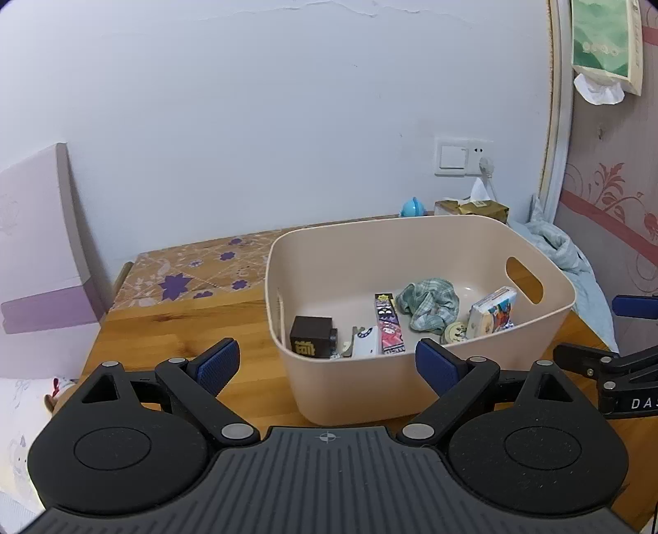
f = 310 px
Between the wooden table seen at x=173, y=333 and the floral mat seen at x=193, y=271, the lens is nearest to the wooden table.
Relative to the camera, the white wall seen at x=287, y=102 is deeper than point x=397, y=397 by 28 cm.
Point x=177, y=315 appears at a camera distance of 42 cm.
